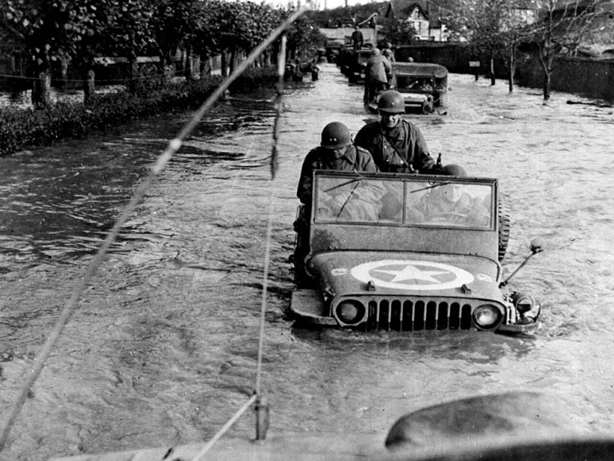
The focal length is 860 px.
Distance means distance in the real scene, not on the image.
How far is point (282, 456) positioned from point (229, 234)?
864 centimetres

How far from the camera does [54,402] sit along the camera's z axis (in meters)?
6.13

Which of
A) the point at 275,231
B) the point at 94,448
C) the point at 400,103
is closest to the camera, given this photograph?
the point at 94,448

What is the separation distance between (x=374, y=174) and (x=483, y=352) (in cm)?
174

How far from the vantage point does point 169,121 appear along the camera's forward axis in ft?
85.3

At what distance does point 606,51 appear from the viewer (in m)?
45.5

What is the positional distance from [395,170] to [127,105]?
58.1ft

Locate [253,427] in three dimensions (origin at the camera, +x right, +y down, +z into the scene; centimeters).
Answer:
(-35, 130, 571)

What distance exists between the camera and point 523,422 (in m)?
2.86

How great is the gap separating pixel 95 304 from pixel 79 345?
121cm

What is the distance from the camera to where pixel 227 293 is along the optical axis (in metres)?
8.96

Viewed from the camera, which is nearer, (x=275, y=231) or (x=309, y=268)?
(x=309, y=268)

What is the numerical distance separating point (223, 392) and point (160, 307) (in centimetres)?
231

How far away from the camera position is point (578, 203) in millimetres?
14544

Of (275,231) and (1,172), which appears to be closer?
(275,231)

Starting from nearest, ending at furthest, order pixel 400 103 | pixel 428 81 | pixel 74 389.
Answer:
pixel 74 389
pixel 400 103
pixel 428 81

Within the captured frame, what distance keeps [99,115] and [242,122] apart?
16.9 ft

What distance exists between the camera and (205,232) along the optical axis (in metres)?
11.9

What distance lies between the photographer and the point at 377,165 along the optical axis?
9063 millimetres

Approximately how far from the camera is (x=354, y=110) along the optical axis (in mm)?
29840

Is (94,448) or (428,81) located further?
(428,81)

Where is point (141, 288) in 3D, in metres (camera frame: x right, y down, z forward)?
(-1.73, 0.61, 9.08)

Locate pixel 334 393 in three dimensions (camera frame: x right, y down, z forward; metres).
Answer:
(0.20, 1.19, 6.28)
